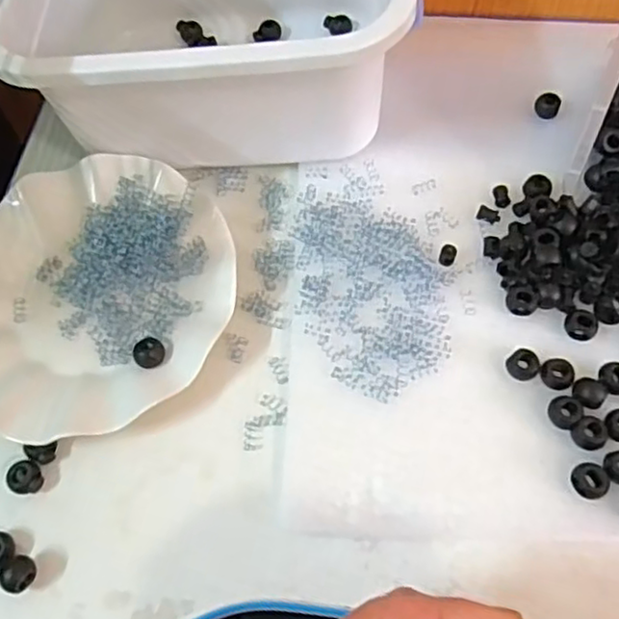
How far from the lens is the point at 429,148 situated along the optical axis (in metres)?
0.463

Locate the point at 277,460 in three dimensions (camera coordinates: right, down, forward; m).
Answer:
(-0.018, 0.084, 0.379)

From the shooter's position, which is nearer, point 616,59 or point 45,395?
point 616,59

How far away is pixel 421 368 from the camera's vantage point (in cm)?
38.9

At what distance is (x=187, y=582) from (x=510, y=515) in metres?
0.171

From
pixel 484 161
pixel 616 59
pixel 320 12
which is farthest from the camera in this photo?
pixel 320 12

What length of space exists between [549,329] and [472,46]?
255 millimetres

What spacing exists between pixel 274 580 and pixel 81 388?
15.4cm

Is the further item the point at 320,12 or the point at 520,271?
the point at 320,12

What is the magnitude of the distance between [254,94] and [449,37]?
199 millimetres

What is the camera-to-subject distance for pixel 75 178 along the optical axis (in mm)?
446

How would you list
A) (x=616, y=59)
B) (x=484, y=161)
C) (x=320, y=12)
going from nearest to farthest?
(x=616, y=59) → (x=484, y=161) → (x=320, y=12)

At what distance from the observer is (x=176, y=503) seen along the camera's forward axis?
1.224ft

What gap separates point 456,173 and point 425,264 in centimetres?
7.5

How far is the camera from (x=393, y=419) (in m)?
0.379

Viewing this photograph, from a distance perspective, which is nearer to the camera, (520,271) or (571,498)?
(571,498)

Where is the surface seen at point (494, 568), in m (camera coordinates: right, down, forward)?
(0.093, 0.131, 0.352)

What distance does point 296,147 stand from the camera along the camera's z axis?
0.460 meters

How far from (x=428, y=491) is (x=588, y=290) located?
155 mm

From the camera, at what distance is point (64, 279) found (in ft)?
1.404

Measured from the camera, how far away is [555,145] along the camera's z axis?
45.2cm

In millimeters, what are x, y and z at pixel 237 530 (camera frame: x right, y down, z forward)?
(-39, 117, 363)

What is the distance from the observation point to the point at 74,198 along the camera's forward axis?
1.457 ft
